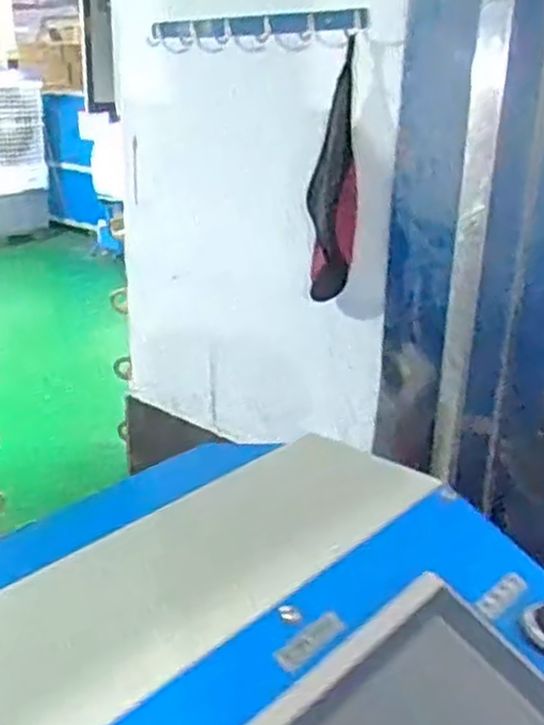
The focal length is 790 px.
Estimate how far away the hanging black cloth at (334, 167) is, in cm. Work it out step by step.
Edges: (347, 38), (347, 280)
Real size ≈ 35.1 cm
Size in the image = 280 - 38 = 242 px
Depth = focal length × real size / size in the image = 790 × 35.1 / 242 = 114.6 cm
